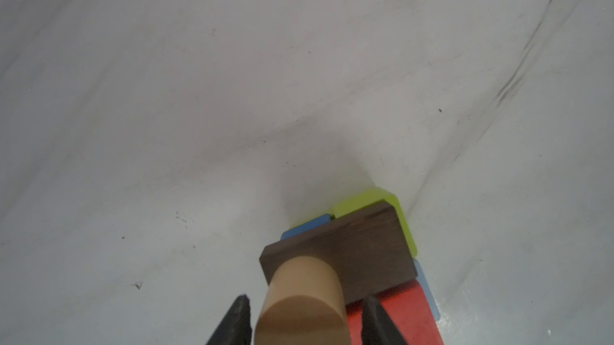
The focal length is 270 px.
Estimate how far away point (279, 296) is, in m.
0.09
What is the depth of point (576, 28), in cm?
16.6
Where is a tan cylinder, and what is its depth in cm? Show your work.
Position in the image: (301, 331)
Endpoints: (254, 334), (347, 319)
Apparent size = sqrt((347 - 254)^2 + (334 - 319)^2) = 94 px
Actual size ≈ 2.8 cm
Distance = focal length * actual size / apparent size = 270 * 2.8 / 94 = 8.0 cm
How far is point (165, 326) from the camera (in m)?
0.17
